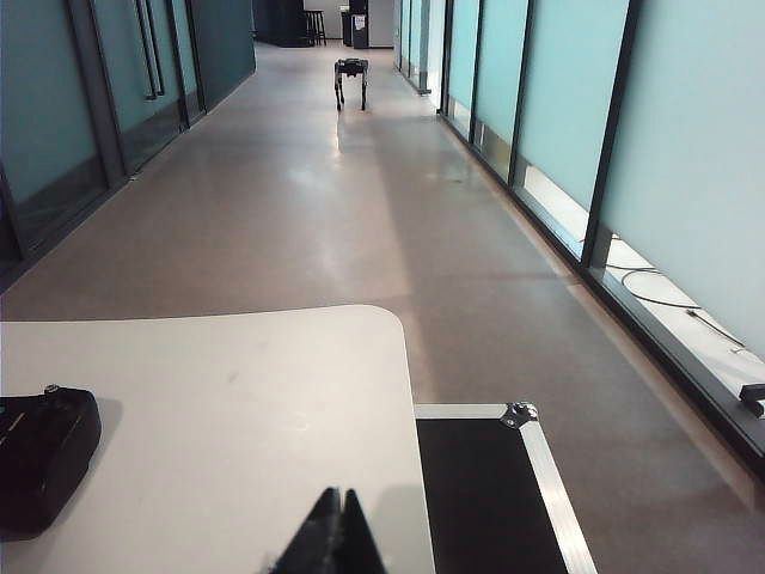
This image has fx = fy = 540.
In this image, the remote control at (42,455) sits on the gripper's left.
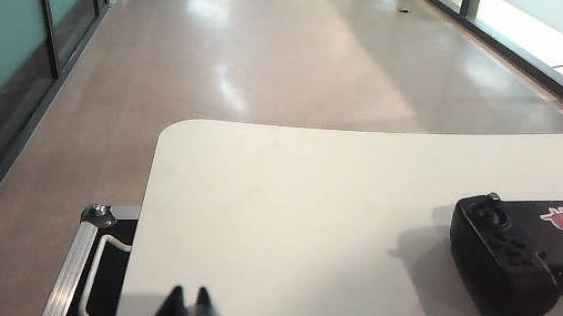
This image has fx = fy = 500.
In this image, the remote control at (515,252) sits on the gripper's right.
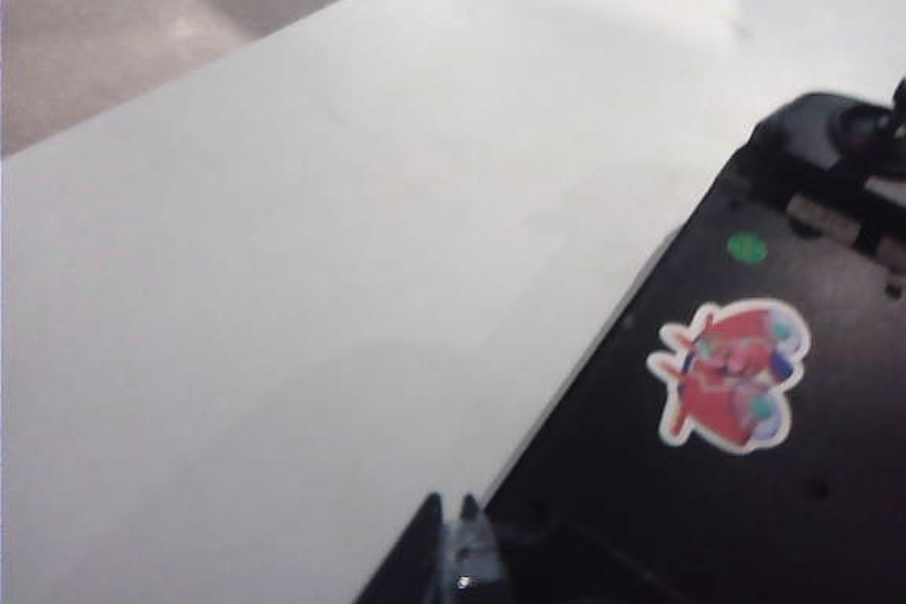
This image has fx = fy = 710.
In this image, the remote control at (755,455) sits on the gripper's right.
